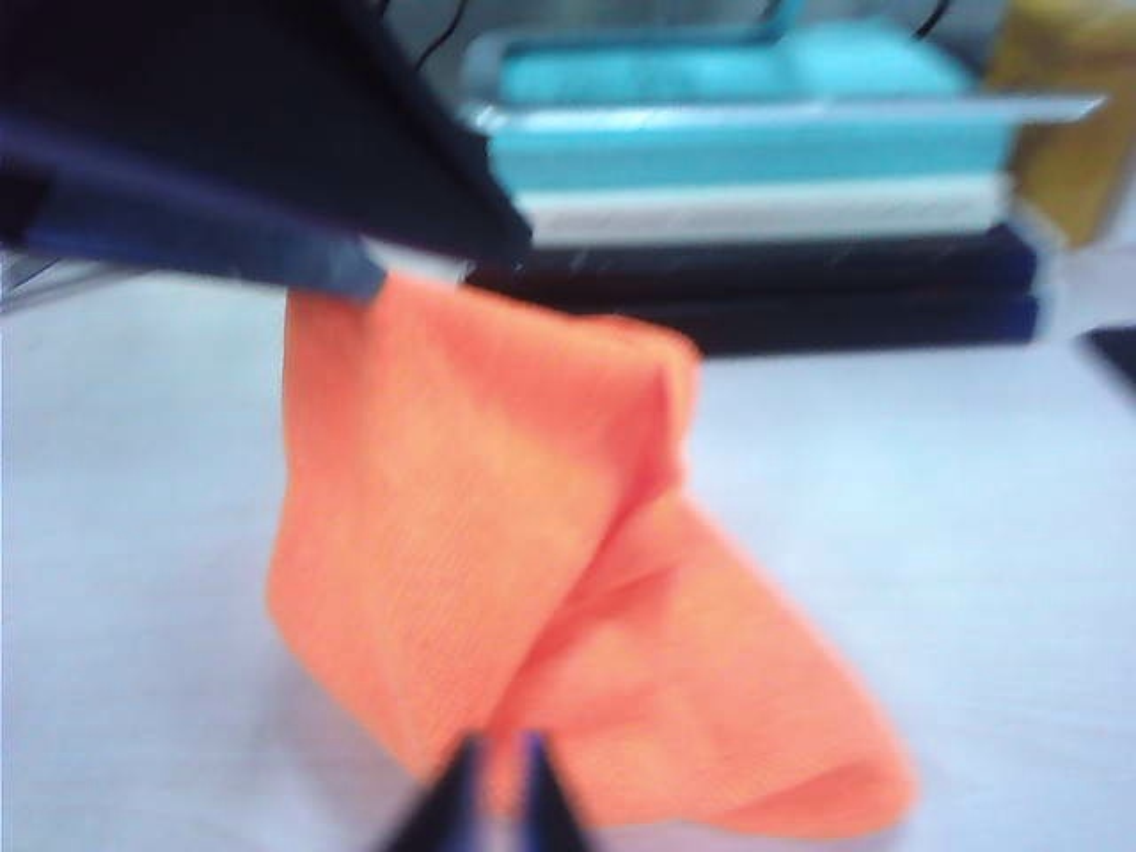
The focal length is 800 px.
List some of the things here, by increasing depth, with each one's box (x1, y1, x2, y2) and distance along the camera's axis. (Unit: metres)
white book: [515, 172, 1012, 247], 0.408 m
teal plastic tray: [490, 20, 1017, 193], 0.413 m
yellow box: [987, 0, 1136, 245], 0.470 m

